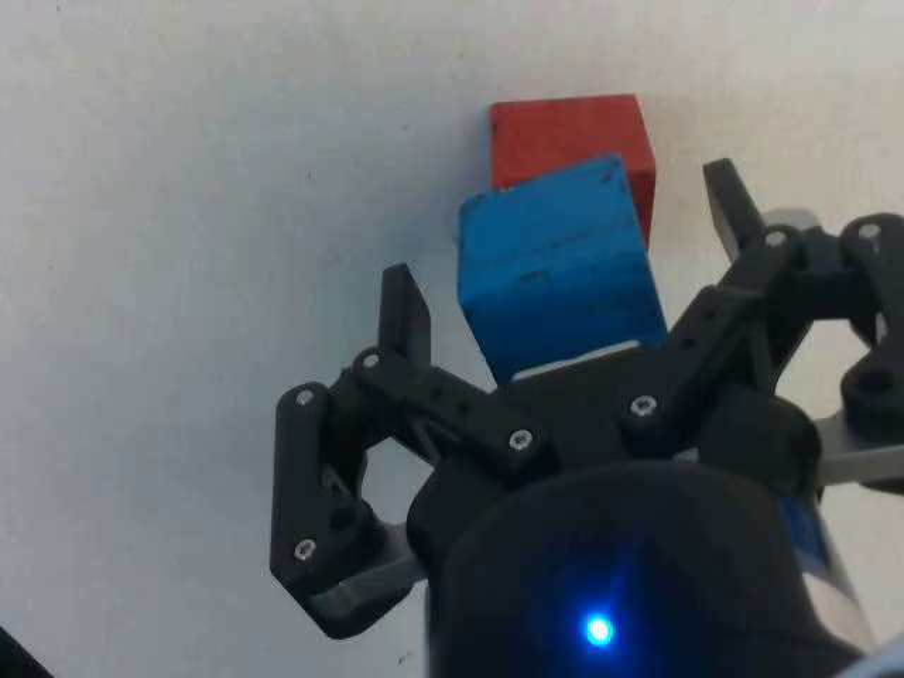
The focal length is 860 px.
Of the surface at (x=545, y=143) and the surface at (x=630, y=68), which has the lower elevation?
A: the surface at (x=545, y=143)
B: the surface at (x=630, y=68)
B

